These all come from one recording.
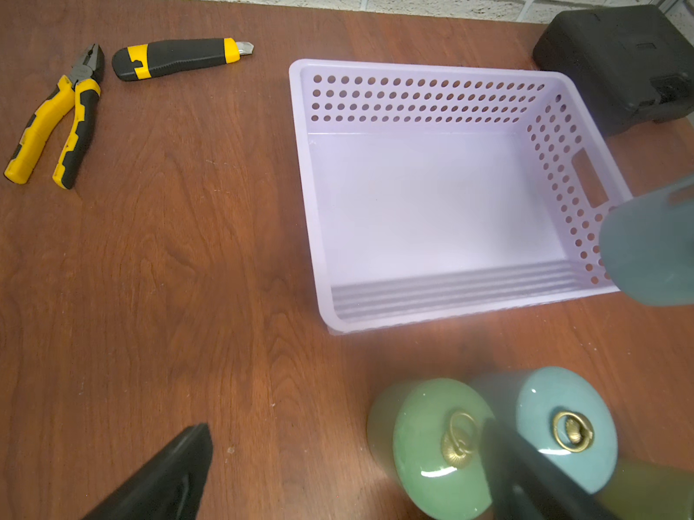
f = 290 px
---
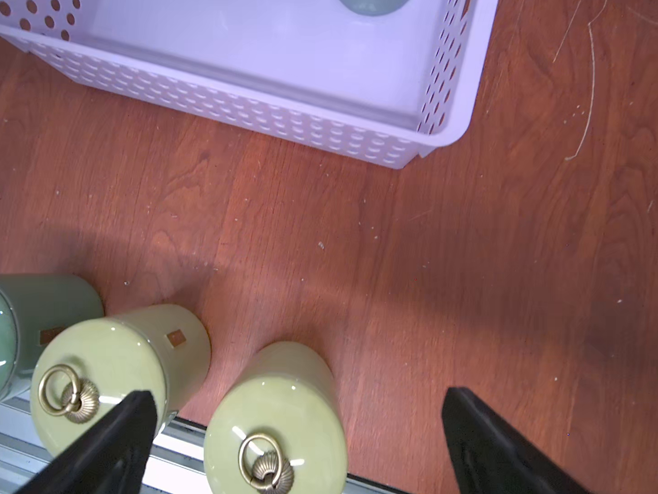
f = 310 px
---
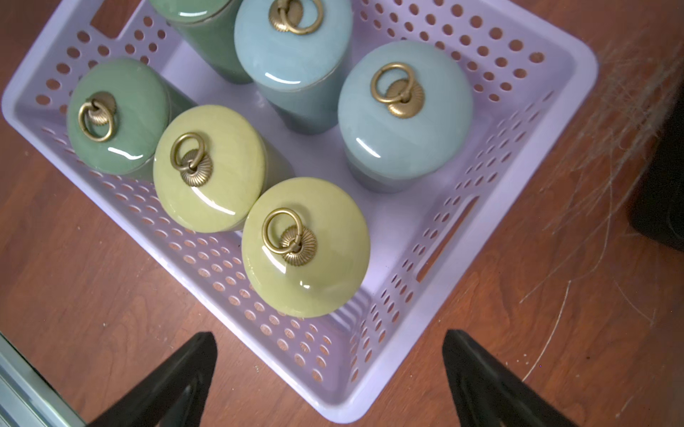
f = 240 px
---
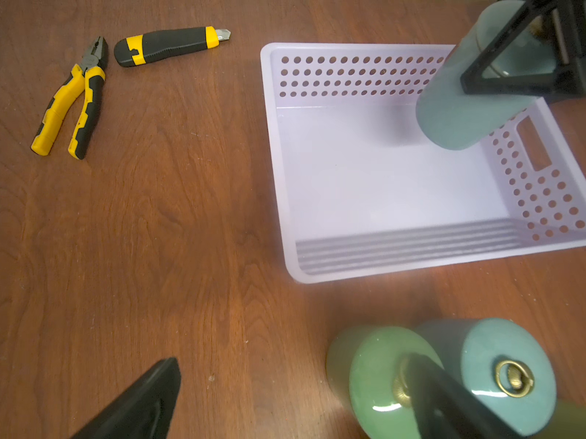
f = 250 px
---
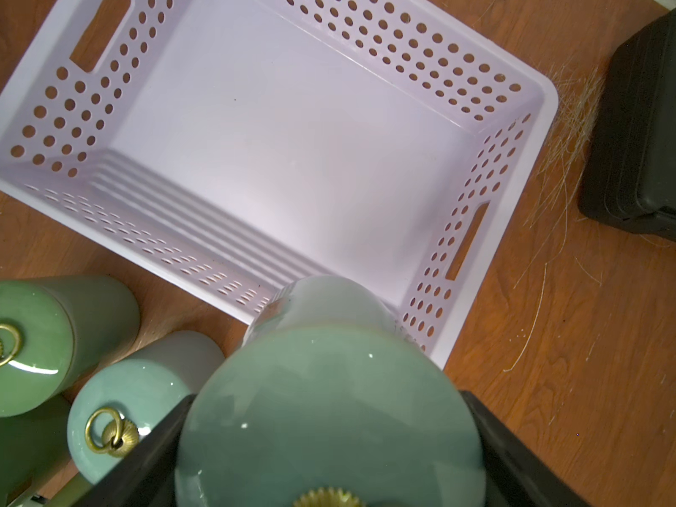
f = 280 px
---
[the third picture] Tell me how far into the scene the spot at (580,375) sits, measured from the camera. 196 mm.
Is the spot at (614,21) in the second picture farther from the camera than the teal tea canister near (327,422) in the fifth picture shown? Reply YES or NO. YES.
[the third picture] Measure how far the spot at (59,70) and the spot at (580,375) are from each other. 485 mm.
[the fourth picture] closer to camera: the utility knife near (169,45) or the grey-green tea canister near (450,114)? The grey-green tea canister.
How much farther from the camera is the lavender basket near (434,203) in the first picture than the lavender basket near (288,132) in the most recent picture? 86 mm.
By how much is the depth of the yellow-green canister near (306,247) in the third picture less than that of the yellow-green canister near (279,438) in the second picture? 25 mm.
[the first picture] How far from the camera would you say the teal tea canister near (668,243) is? 169 mm.
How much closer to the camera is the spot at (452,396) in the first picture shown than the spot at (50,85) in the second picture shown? 59 mm.
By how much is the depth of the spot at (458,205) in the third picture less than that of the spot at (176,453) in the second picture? 67 mm.
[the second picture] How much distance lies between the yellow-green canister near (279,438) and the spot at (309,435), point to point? 15 mm.
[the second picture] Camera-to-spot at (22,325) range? 172 mm.
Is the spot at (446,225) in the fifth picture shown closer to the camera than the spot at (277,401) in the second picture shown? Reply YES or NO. NO.
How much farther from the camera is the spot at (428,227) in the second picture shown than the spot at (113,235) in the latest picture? 74 mm.
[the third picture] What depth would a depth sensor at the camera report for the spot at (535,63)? 156 mm.
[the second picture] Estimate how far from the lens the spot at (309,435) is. 155 mm.
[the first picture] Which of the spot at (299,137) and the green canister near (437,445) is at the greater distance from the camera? The spot at (299,137).
